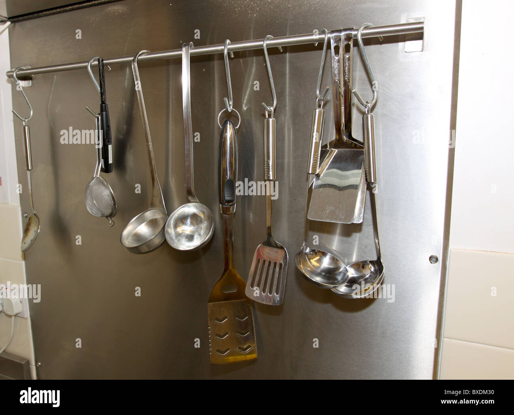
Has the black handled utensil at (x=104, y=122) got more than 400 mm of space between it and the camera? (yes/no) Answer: yes
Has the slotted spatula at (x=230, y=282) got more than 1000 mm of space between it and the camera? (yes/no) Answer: no
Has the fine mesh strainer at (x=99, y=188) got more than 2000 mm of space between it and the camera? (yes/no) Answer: no
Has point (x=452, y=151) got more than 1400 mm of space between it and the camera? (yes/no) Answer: no
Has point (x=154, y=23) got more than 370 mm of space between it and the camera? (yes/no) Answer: yes
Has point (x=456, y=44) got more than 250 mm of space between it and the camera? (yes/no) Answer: yes
